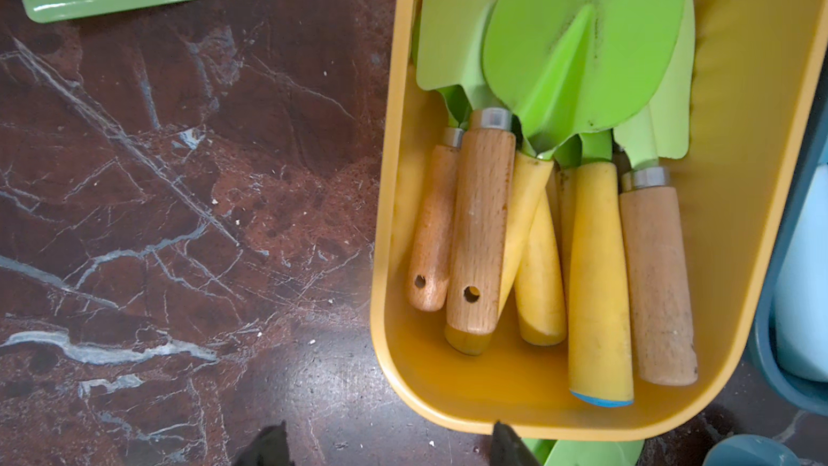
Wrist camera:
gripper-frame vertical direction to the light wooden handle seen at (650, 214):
up
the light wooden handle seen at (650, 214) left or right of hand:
right
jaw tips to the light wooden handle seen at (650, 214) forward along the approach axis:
3.3 in
